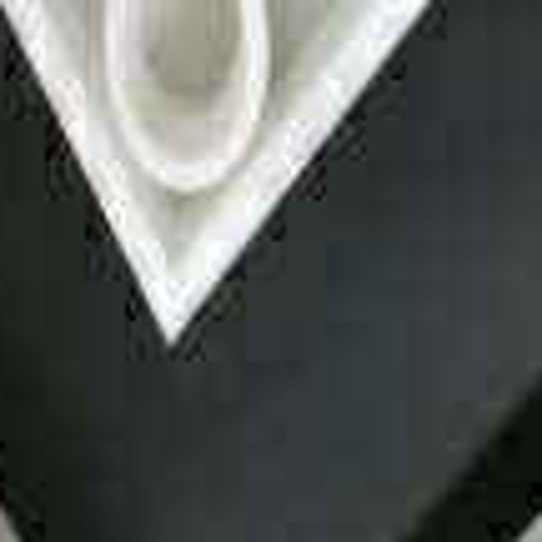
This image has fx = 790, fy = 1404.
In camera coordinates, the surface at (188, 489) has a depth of 8.1 in.
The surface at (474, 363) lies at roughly 8.1 in from the camera.
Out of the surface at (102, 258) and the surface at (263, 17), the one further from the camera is the surface at (102, 258).
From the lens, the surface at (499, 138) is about 7.7 in away.
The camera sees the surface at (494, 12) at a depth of 7.4 in.
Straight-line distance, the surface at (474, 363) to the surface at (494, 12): 2.0 in.
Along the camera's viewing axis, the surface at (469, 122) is 7.6 in out.
